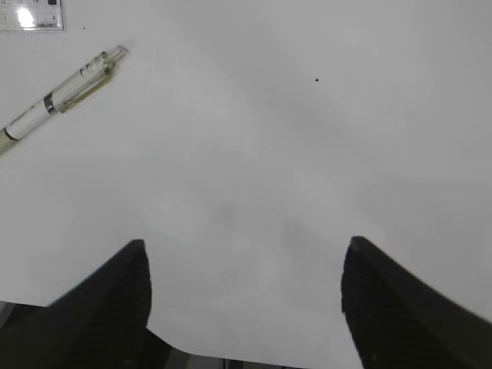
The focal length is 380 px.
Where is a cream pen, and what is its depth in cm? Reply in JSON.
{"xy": [61, 88], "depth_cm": 24.4}
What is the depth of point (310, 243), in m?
0.263
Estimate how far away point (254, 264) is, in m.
0.269
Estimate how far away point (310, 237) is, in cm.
26.3
